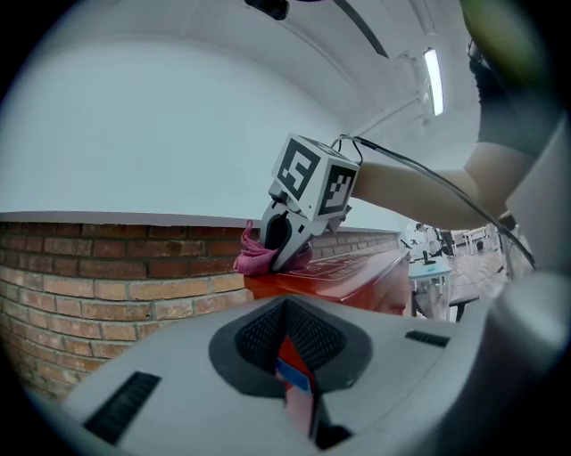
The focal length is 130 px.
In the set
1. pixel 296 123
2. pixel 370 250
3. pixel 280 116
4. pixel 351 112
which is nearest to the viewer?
pixel 280 116

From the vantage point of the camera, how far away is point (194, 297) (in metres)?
0.328

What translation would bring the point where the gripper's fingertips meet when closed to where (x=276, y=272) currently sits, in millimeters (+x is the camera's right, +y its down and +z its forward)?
(-20, 16, 100)

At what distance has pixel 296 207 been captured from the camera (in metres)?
0.171

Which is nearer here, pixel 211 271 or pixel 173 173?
pixel 173 173

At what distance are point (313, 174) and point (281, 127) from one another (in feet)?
2.162

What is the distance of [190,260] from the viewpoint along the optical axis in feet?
1.159

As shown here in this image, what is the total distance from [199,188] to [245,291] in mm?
349

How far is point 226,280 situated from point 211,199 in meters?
0.255

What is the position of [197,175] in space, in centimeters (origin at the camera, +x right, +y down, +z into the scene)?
(-21.6, -13.3, 29.4)

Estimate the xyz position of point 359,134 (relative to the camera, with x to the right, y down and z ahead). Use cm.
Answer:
(110.5, -138.1, 160.0)

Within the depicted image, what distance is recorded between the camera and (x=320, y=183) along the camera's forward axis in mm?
115

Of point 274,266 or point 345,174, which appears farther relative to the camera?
point 274,266

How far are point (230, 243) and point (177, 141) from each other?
354mm

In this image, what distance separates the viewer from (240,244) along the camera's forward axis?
0.464 meters

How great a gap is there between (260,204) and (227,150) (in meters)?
0.200

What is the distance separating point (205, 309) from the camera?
33.6cm

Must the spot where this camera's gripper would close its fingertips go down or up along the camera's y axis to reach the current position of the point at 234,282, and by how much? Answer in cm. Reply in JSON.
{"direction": "down", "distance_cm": 12.5}

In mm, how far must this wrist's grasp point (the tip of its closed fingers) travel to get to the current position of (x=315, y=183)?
98

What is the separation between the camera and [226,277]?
0.403 m

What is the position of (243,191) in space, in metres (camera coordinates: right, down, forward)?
(-0.113, -0.103, 0.362)

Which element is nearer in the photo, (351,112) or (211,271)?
(211,271)

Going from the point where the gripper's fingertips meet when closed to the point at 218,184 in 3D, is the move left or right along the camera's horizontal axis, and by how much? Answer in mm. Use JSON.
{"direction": "left", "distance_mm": 178}

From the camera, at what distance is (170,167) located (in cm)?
25.5

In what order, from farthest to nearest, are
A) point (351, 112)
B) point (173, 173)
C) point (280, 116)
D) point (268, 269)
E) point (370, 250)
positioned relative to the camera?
point (351, 112) > point (370, 250) > point (280, 116) > point (173, 173) > point (268, 269)

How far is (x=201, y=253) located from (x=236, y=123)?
0.484 meters

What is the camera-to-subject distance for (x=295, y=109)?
79.9cm
